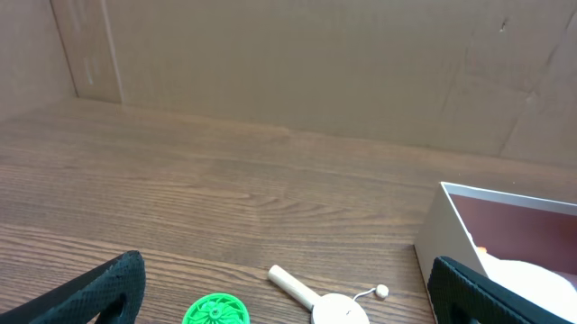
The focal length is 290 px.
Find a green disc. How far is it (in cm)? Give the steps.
Location: (219, 309)
Opposite edges: (189, 308), (245, 308)
Size in pixels = 245 - 189 = 56 px
Physical size: about 4.4 cm
Distance = focal length * physical size / size in pixels = 290 * 4.4 / 56 = 22.8 cm
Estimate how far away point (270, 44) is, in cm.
54.3
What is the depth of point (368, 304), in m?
0.277
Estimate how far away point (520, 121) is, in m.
0.563
